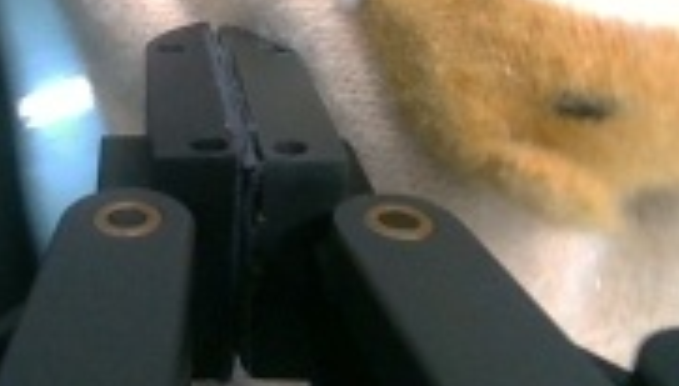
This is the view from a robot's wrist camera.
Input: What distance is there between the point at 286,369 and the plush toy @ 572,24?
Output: 0.041 metres
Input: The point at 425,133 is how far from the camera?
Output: 0.087 metres
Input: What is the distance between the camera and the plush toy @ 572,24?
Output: 0.078 metres
